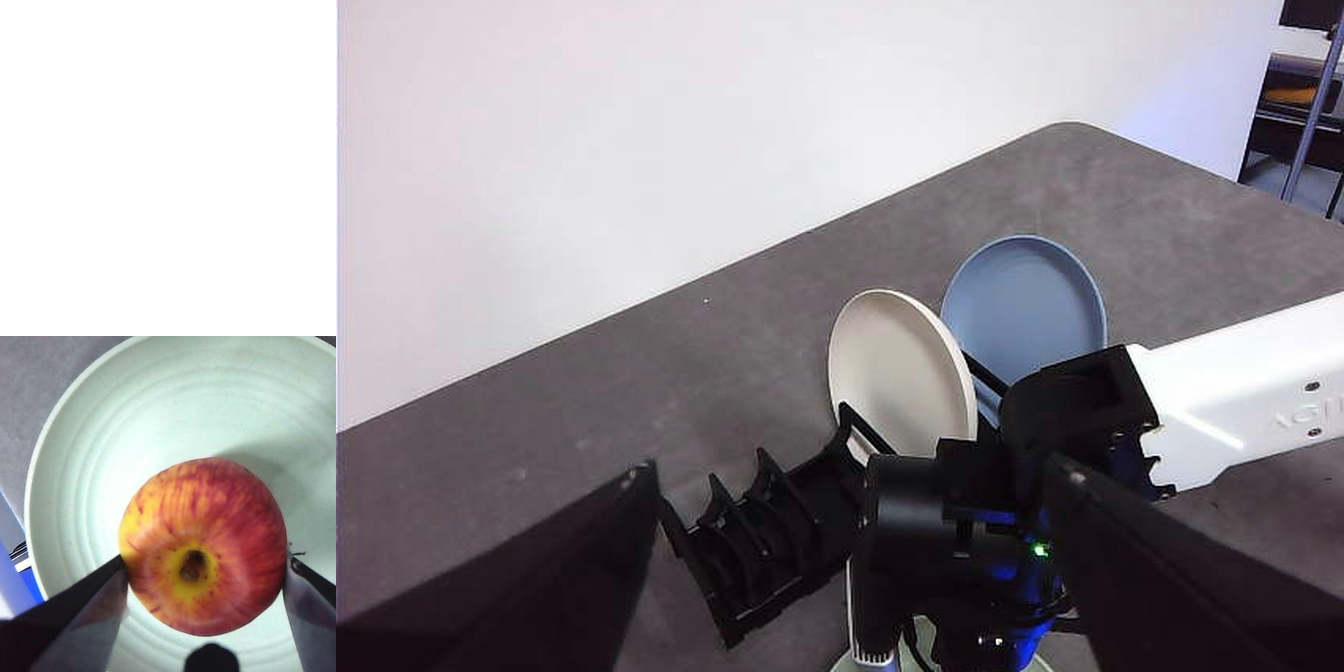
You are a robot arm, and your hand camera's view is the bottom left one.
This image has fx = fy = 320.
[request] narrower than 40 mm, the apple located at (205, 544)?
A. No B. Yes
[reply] A
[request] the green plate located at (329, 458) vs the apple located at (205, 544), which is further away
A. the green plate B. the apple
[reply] A
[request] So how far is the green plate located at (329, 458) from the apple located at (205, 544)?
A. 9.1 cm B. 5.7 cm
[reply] A
